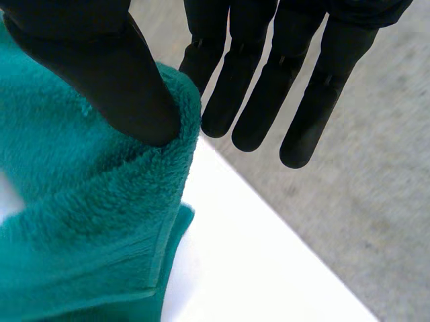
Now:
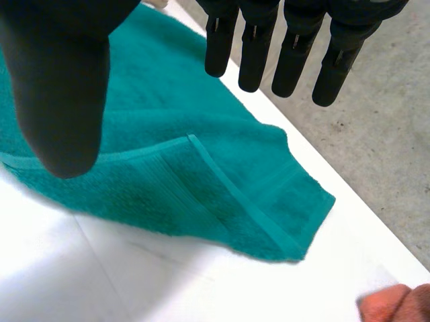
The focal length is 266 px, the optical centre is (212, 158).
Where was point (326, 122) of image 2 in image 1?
[281, 187]
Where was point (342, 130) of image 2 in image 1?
[294, 194]
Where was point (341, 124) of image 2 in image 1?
[293, 189]
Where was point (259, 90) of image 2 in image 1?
[221, 158]
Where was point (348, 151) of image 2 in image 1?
[301, 213]
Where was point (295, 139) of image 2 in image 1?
[255, 204]
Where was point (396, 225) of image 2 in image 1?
[347, 278]
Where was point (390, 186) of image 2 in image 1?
[338, 243]
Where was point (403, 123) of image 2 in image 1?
[342, 190]
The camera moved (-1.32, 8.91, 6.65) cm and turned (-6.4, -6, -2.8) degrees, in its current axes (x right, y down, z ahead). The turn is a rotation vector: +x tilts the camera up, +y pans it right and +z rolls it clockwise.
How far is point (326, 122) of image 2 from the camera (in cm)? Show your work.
Match in image 1: (281, 187)
Lens distortion: small
Corrected for the turn = (281, 187) rotated by (6.4, 6, 2.8) degrees = (310, 162)
Disparity in y = 162 - 122 = 40 px
Pixels from centre = 162 - 158 = 4 px
Depth = (focal length · move down - pixels from centre · move ahead) / disparity = (266 · 8.91 - 4 · 6.65) / 40 = (2370.06 - 26.6) / 40 = 2343.46 / 40 = 58.6 cm
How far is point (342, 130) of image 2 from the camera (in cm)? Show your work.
Match in image 1: (294, 194)
Lens distortion: small
Corrected for the turn = (294, 194) rotated by (6.4, 6, 2.8) degrees = (323, 170)
Disparity in y = 170 - 130 = 40 px
Pixels from centre = 170 - 158 = 12 px
Depth = (focal length · move down - pixels from centre · move ahead) / disparity = (266 · 8.91 - 12 · 6.65) / 40 = (2370.06 - 79.8) / 40 = 2290.26 / 40 = 57.3 cm
